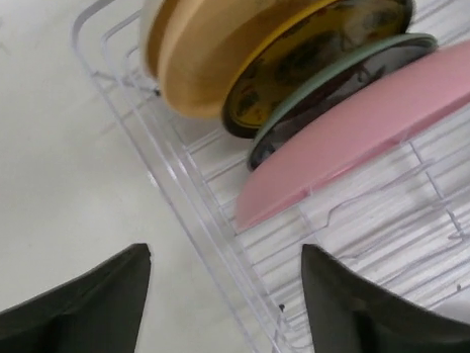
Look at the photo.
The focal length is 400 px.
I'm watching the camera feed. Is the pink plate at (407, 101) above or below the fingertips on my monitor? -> above
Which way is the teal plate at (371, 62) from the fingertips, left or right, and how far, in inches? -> right: 3.3
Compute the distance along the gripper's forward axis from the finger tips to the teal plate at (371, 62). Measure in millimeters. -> 127
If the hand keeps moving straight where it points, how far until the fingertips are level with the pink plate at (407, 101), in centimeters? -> 6.3
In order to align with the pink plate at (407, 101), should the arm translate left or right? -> right
